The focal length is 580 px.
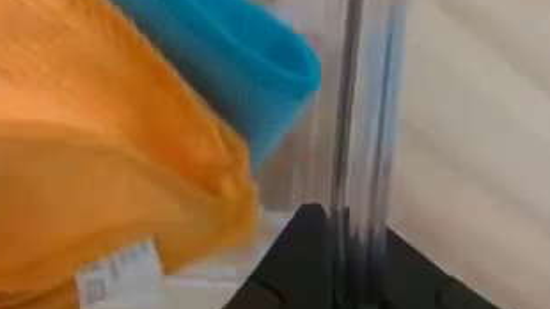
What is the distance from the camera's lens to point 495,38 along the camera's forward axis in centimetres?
18.7

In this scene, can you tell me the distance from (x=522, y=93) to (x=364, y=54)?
55 millimetres

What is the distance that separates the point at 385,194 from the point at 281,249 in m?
0.114

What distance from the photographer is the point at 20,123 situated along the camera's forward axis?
0.326 feet

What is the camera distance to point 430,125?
0.191 meters

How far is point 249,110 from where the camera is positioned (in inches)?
4.98

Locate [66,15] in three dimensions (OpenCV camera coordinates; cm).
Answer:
(-3.8, -2.6, 10.6)

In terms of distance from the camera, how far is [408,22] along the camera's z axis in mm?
187

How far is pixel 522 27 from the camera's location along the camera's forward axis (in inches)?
7.33

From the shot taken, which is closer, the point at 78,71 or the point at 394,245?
the point at 394,245

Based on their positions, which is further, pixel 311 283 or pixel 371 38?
pixel 371 38

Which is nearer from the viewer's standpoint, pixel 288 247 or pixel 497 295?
pixel 288 247

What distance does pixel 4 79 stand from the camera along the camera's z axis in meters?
0.101

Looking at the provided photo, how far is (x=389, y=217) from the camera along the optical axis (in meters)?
0.196

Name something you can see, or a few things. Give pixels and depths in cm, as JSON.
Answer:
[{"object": "bin", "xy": [357, 55], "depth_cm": 18.4}]

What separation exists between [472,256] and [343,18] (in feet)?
0.302

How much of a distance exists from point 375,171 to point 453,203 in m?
0.030

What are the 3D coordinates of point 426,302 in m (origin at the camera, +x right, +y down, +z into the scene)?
(0.018, 0.018, 0.069)
